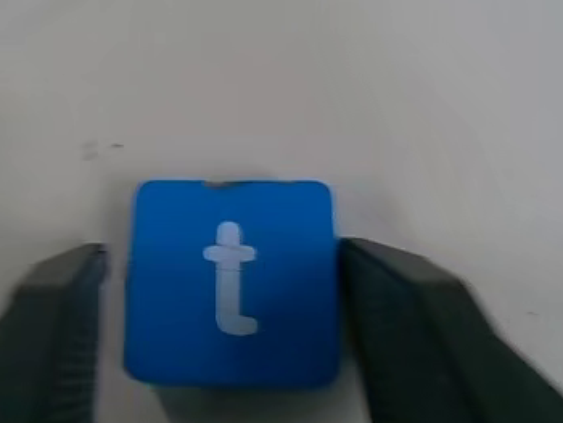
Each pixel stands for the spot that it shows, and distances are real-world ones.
Euclidean the spot at pixel 301,399–the spot at pixel 390,198 - 4.0 cm
the spot at pixel 290,418 range from camera - 10.6 cm
estimated depth of the spot at pixel 301,399 - 10.8 cm
farther of the spot at pixel 254,225 and the spot at pixel 390,198 - the spot at pixel 390,198
range to the spot at pixel 501,259 - 12.1 cm
distance from camera to the spot at pixel 42,15 - 13.4 cm
the spot at pixel 290,418 ↔ the spot at pixel 5,205 distance - 6.6 cm
distance camera to the spot at pixel 5,205 - 11.7 cm
